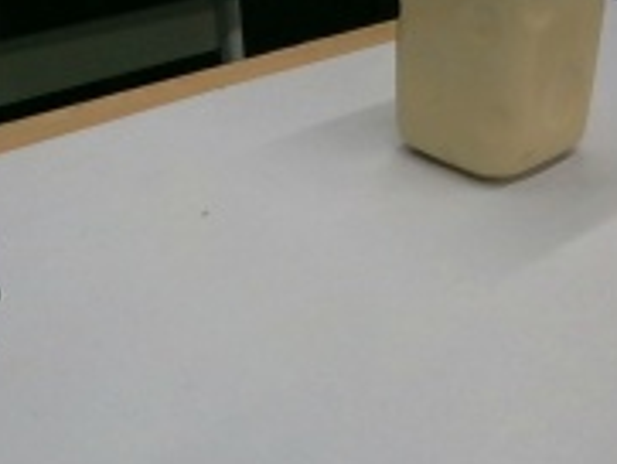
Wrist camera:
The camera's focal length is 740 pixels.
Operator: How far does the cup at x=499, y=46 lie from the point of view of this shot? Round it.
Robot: Around 0.34 meters.
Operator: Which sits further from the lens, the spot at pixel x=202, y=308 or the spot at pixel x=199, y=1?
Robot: The spot at pixel x=199, y=1 lies farther out.
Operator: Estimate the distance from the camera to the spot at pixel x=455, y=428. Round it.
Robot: Looks like 0.24 meters.
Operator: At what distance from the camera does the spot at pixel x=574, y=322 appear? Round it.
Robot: 0.28 meters or so.
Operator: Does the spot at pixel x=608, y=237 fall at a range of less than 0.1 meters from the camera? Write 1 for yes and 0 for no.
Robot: 0
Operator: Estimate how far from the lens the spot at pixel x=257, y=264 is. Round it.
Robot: Roughly 0.32 meters.
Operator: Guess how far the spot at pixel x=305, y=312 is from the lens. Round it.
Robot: 0.29 meters, roughly.
